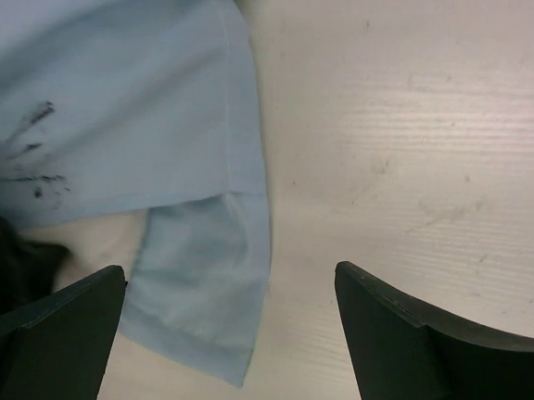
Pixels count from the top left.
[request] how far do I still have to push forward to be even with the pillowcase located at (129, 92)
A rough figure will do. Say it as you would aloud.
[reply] Seventeen centimetres
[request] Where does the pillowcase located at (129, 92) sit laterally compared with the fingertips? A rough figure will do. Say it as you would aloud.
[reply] Eight centimetres left
